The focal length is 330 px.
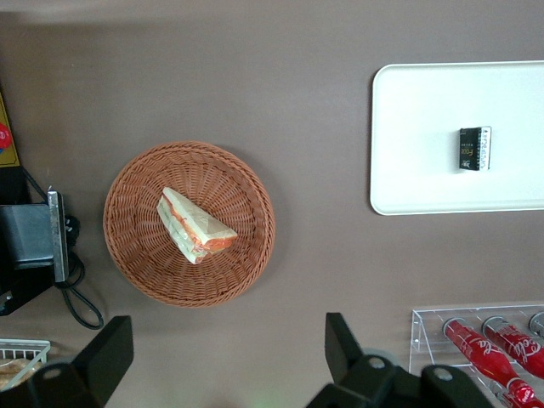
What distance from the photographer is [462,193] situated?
0.618 metres

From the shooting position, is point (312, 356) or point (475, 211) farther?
point (312, 356)

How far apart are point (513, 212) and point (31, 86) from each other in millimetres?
907

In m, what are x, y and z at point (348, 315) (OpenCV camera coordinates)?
(0.151, 0.217, 0.664)

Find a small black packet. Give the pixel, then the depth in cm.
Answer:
(474, 148), 55.9 cm

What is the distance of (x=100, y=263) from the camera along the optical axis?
63.1 cm

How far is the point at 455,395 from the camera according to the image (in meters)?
0.089

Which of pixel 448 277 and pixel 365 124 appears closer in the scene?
pixel 365 124

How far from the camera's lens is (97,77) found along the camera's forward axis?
56.5cm

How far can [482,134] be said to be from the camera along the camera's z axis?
0.547 meters

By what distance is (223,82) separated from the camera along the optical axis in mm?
571

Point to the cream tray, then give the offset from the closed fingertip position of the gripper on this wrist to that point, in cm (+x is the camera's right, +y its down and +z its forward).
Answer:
[408,170], offset (25.9, -12.2, 44.3)

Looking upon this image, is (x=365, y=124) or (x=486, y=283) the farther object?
(x=486, y=283)

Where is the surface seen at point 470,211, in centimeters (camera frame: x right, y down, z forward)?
(37.4, 0.5, 62.5)

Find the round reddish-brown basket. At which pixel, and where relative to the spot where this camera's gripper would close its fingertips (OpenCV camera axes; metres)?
(136, 263), offset (-0.237, 0.048, 0.430)

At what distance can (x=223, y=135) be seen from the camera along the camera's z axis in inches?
23.15

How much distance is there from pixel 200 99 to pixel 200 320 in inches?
16.70

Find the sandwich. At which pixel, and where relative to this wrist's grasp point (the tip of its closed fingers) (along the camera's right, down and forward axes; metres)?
(194, 225), offset (-0.111, -0.026, 0.344)

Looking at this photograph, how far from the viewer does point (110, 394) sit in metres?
0.119

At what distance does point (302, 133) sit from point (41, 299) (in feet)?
1.967

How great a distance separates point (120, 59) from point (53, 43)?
0.111m
